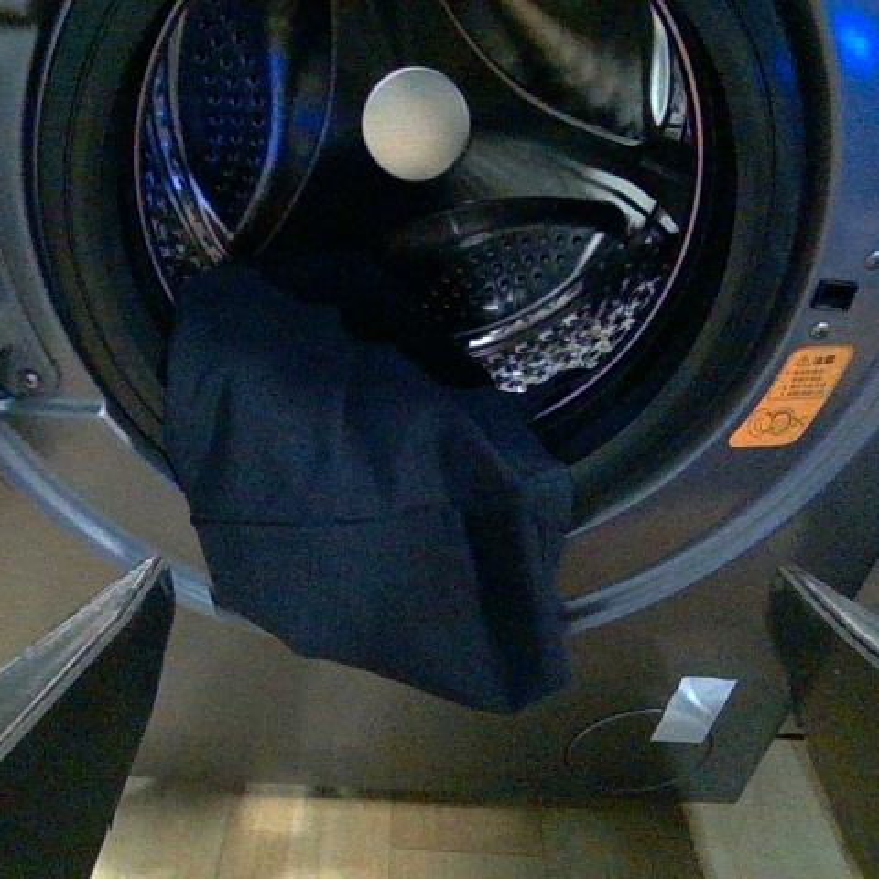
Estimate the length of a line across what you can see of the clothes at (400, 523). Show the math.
Actual span ≈ 26.3 cm
Endpoints: (167, 406), (563, 606)
Span in pixels = √((563 - 167)² + (606 - 406)²) = 444 px
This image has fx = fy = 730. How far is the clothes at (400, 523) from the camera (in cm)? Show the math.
Depth = focal length × actual span / span in pixels = 730 × 26.3 / 444 = 43.2 cm
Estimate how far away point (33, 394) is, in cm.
41.7
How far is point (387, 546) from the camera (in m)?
0.430
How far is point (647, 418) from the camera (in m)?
0.436
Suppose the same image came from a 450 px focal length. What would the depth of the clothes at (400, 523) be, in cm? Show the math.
Depth = focal length × actual span / span in pixels = 450 × 26.3 / 444 = 26.7 cm
